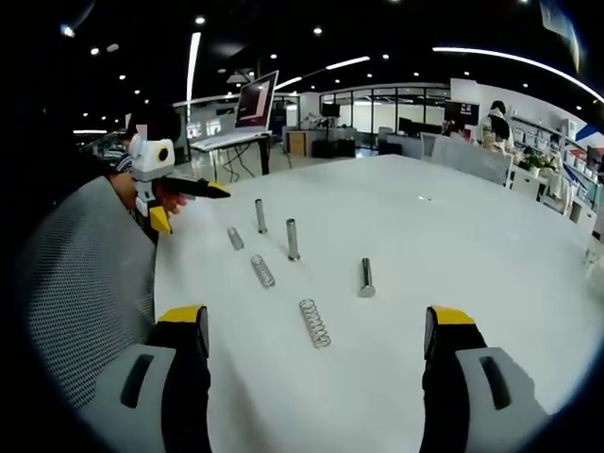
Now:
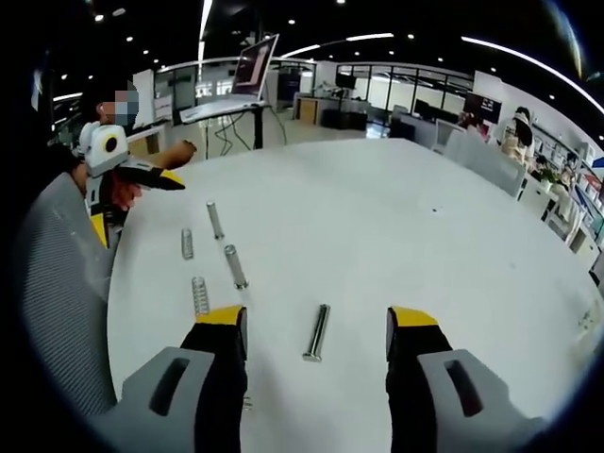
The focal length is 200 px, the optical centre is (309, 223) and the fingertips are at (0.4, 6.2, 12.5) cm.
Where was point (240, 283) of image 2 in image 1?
[293, 256]
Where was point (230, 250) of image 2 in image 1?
[291, 221]
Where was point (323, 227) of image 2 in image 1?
[345, 218]
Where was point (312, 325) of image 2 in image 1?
[360, 271]
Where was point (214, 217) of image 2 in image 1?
[260, 213]
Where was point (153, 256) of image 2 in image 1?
[203, 252]
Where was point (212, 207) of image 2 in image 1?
[259, 203]
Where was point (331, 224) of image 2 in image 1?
[351, 215]
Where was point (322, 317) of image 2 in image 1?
[366, 264]
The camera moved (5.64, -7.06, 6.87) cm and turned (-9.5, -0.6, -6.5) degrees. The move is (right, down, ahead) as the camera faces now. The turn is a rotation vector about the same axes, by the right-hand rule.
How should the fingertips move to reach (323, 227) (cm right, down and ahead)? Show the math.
Same point in image 1: (345, 218)
Lens distortion: small
Corrected for the turn = (345, 218) rotated by (9.5, 0.6, 6.5) degrees = (350, 189)
Disparity in y = 189 − 227 = -38 px
Pixels from centre = 189 − 223 = -34 px
Depth = (focal length × move down − pixels from centre × move ahead) ÷ disparity = (200 × (-7.06) − (-34) × 6.87) ÷ (-38) = (-1412 − (-233.58)) ÷ (-38) = -1178.42 ÷ (-38) = 31.0 cm
Right of the camera = (x − centre x) × depth ÷ focal length = (323 − 309) × 31.0 ÷ 200 = 2.2 cm
Down from the camera = (y − centre y) × depth ÷ focal length = (227 − 223) × 31.0 ÷ 200 = 0.6 cm
From the fingertips = (right, down, depth) − fingertips = (2.2, 0.6, 31.0) − (0.4, 6.2, 12.5) = (1.8, -5.6, 18.5) cm
If I closed now, would that point be between the fingertips? no
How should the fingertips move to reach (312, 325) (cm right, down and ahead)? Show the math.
Same point in image 1: (360, 271)
Lens distortion: small
Corrected for the turn = (360, 271) rotated by (9.5, 0.6, 6.5) degrees = (357, 243)
Disparity in y = 243 − 325 = -82 px
Pixels from centre = 243 − 223 = 20 px
Depth = (focal length × move down − pixels from centre × move ahead) ÷ disparity = (200 × (-7.06) − 20 × 6.87) ÷ (-82) = (-1412 − 137.4) ÷ (-82) = -1549.4 ÷ (-82) = 18.9 cm
Right of the camera ≈ 0.3 cm
Down from the camera ≈ 10.6 cm
From the fingertips = (right, down, depth) − fingertips = (0.3, 10.6, 18.9) − (0.4, 6.2, 12.5) = (-0.1, 4.4, 6.4) cm
If I closed now, would that point be between the fingertips? no
